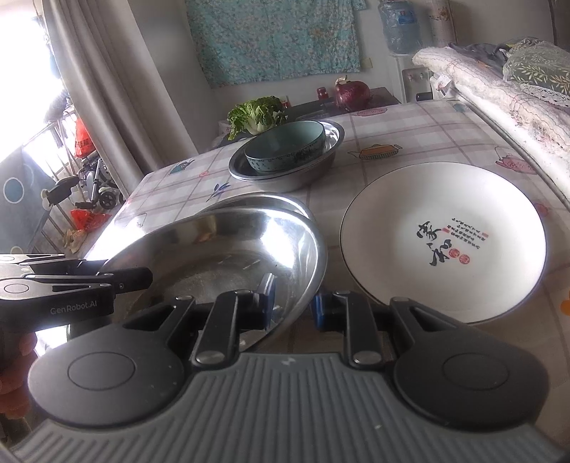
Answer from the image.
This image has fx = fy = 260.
Looking through the camera, the white plate @ (442, 242) is about 20.5 cm away.
The nearer to the camera, of point (185, 14) and point (438, 130), is point (438, 130).
Measured from the camera, point (78, 292) is 11.2 cm away.
Relative to the camera, point (112, 168) sits at a depth of 143.2 cm.
Compared with point (415, 35), point (233, 88) is farther from the lens by 63.3 cm.
The 3D distance between the white plate @ (442, 242) and point (405, 213) comes to 5.1 cm.
In camera coordinates, point (405, 213) has a depth of 24.5 cm.
